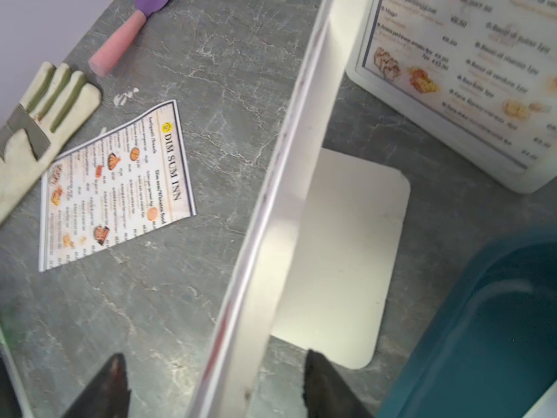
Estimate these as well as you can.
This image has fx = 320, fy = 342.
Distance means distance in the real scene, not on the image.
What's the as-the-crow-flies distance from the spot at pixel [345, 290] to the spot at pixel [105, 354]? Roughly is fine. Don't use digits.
twenty-three centimetres

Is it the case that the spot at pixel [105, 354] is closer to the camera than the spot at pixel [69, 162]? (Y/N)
Y

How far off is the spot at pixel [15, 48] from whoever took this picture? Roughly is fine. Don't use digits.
forty centimetres

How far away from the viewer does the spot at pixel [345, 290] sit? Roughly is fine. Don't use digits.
twenty-seven centimetres

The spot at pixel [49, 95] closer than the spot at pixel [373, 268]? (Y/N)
N

